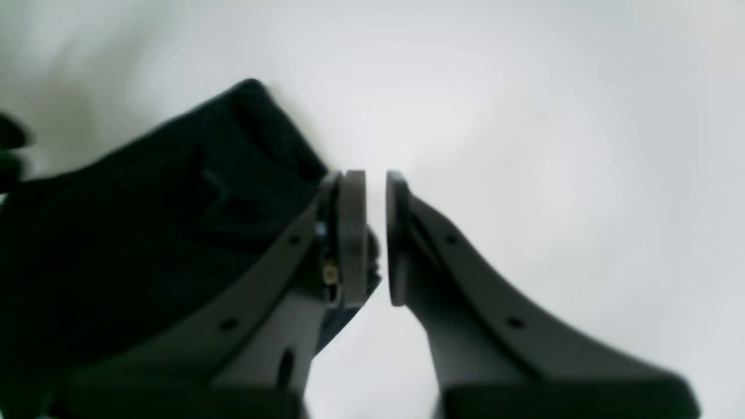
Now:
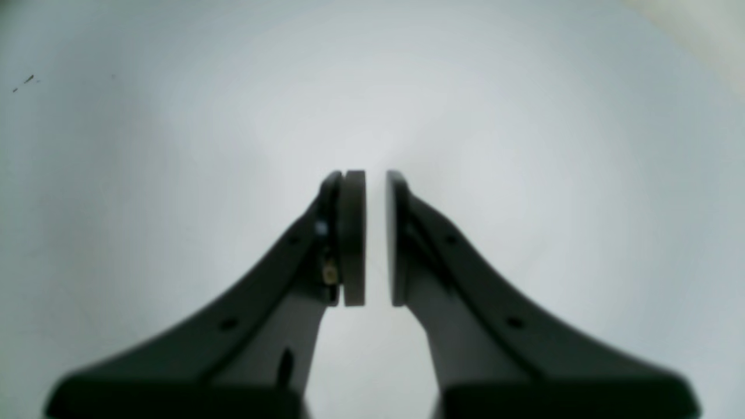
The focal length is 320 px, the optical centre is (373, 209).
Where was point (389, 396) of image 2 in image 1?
out of view
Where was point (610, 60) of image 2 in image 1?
out of view
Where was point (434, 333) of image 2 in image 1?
on the gripper
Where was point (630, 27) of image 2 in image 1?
out of view
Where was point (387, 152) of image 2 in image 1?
[381, 332]
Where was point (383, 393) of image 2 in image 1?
out of view
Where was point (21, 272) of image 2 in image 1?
out of view
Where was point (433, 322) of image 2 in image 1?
on the gripper
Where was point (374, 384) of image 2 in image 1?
out of view
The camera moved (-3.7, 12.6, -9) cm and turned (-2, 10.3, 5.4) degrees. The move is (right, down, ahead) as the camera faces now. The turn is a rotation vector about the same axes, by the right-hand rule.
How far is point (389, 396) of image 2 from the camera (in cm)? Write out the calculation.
Match in image 1: out of view, so can't triangulate
Estimated depth ≈ 23.0 cm
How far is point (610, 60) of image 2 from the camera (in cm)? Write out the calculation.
Match in image 1: out of view, so can't triangulate
Estimated depth ≈ 37.7 cm
